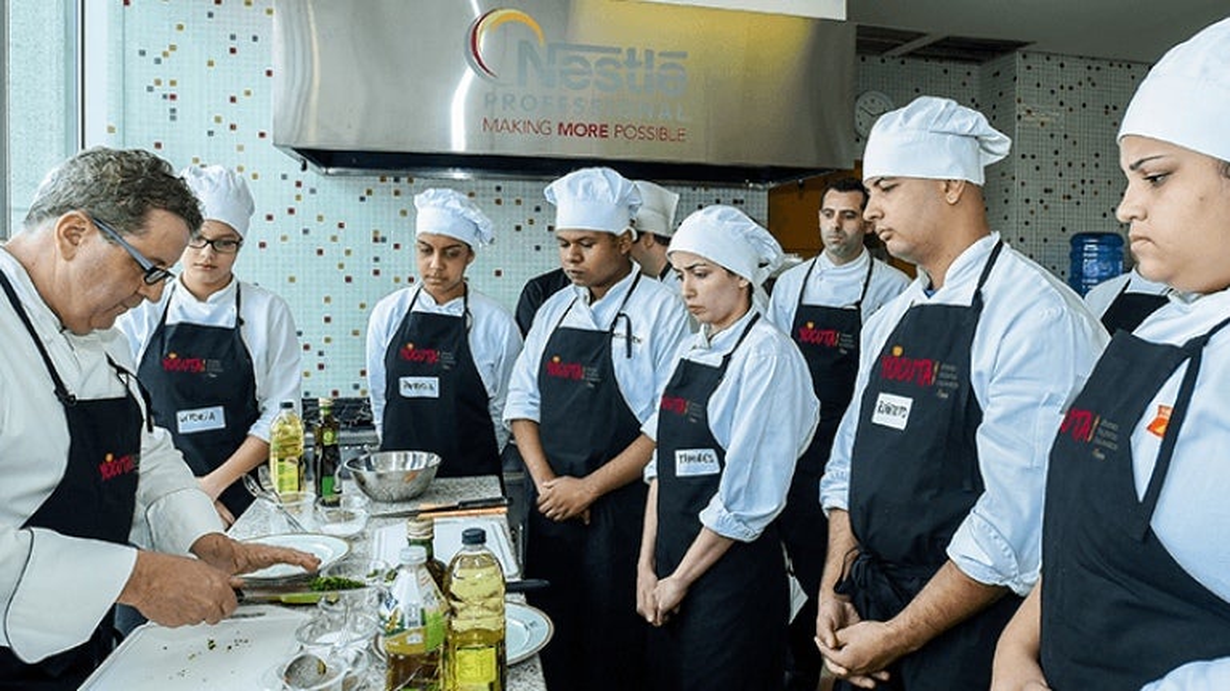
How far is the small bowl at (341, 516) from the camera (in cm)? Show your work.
Edge pixels: (313, 517), (369, 517)
True size across the line of sight ≈ 12.6 cm
Apparent size = 369 − 313 = 56 px
Focal length ≈ 850 px
Distance = focal length × true size / apparent size = 850 × 12.6 / 56 = 191.2 cm
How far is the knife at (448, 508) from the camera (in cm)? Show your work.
Edge pixels: (371, 513), (508, 503)
True size across the line of sight ≈ 33.2 cm
Apparent size = √((508 − 371)² + (513 − 503)²) = 137 px
Distance = focal length × true size / apparent size = 850 × 33.2 / 137 = 206.0 cm
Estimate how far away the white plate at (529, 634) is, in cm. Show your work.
Edge pixels: (520, 602), (520, 664)
True size across the line of sight ≈ 9.8 cm
Apparent size = 664 − 602 = 62 px
Distance = focal length × true size / apparent size = 850 × 9.8 / 62 = 134.4 cm
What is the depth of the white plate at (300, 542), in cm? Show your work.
Edge pixels: (242, 576), (349, 545)
True size across the line of sight ≈ 22.3 cm
Apparent size = √((349 − 242)² + (576 − 545)²) = 111 px
Distance = focal length × true size / apparent size = 850 × 22.3 / 111 = 170.8 cm
